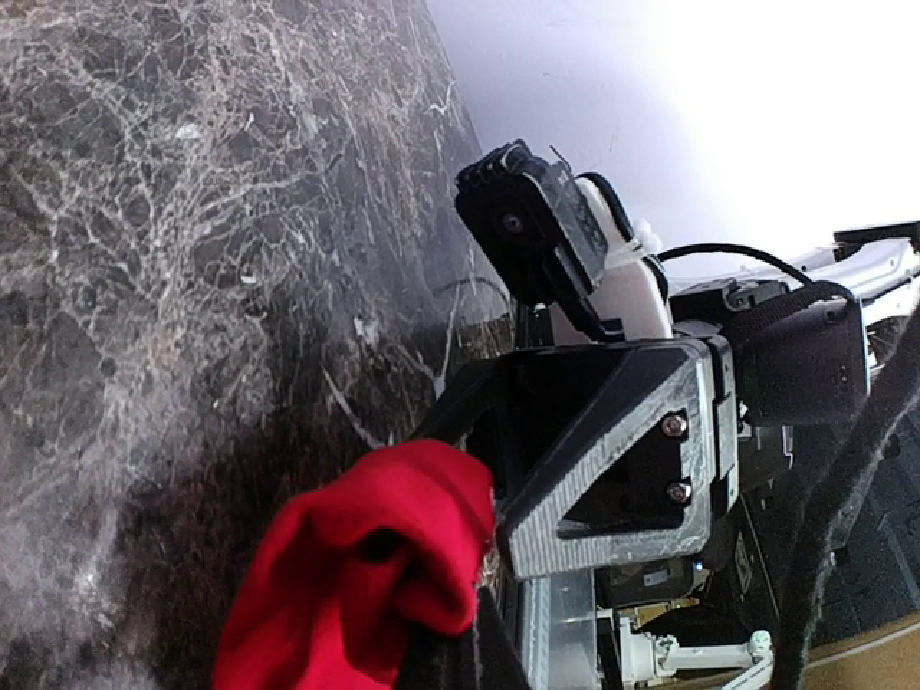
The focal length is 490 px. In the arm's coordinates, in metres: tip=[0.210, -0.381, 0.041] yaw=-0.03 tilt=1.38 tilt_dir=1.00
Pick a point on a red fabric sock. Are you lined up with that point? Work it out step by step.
Red fabric sock: pixel (324, 624)
Going straight down, the gripper lands at: (297, 601)
Gap right in the image ≈ -0.025 m (as if seen from straight overhead; perspective puts the point's pixel right of the landing spot)
Gap up in the image ≈ -0.005 m
Image right, in the arm's axes = (cos(yaw), sin(yaw)) = (cos(-0.03), sin(-0.03)) = (1.000, -0.030)
Image up, in the arm's axes = (-sin(yaw), cos(yaw)) = (0.030, 1.000)
Move = gap right × image right + gap up × image up = -0.025 × (1.000, -0.030) + (-0.005) × (0.030, 1.000) = (-0.025, -0.004) m
Goal = tip + move = (0.210, -0.381) + (-0.025, -0.004) = (0.185, -0.385) m
Distance to move = √((-0.025)² + (-0.004)²) = 0.025 m
Lined up (within 0.02 m)? 0.025 ≥ 0.02, so no
